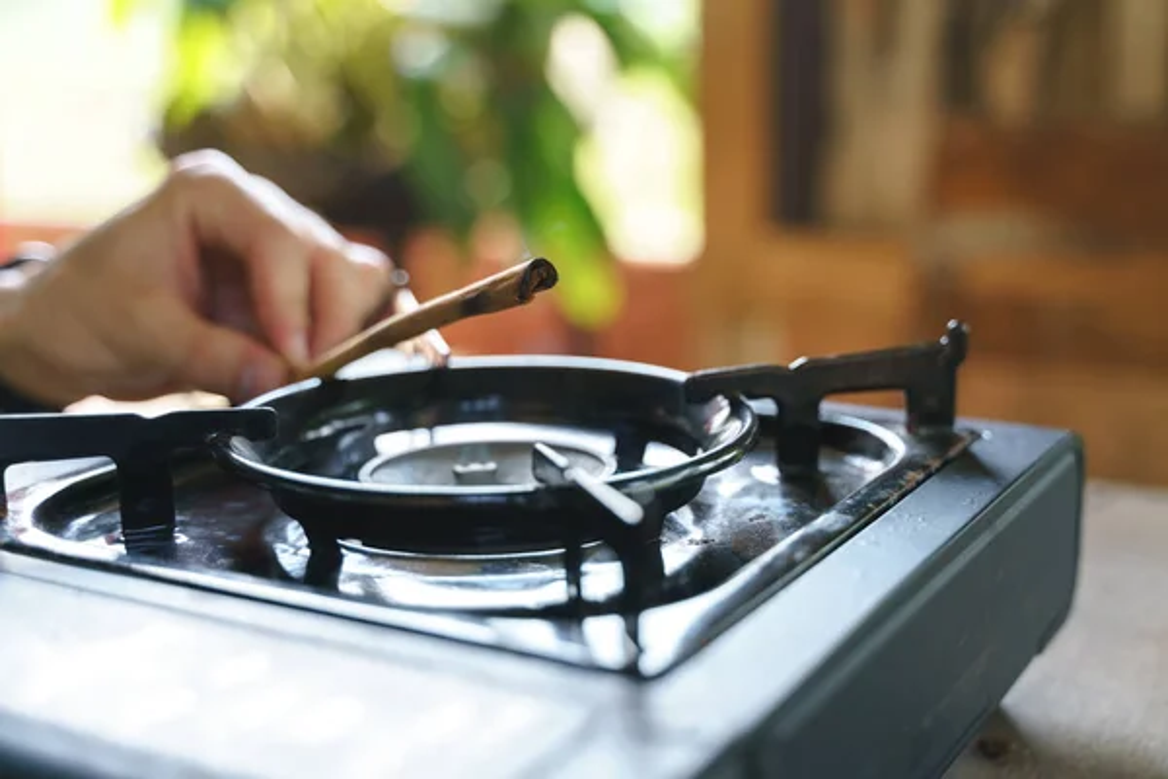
Q1. How far does the burner cap extend at its longest?
A) 0.9 cm
B) 3.3 cm
C) 6.2 cm
D) 1.7 cm
A1. C)

Q2. Distance of the burner cap seen at (475, 464) relative to the cinnamon stick seen at (442, 314)?
A) 8.3 cm
B) 3.8 cm
C) 18.3 cm
D) 1.7 cm
A2. B)

